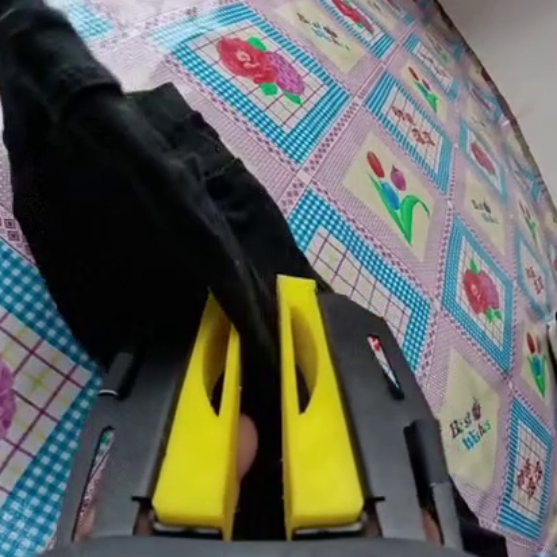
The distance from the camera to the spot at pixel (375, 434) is 75mm.
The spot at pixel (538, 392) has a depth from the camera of 566mm.
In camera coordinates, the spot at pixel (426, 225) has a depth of 487mm.
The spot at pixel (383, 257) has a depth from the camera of 397mm.
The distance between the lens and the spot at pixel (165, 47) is 322mm.
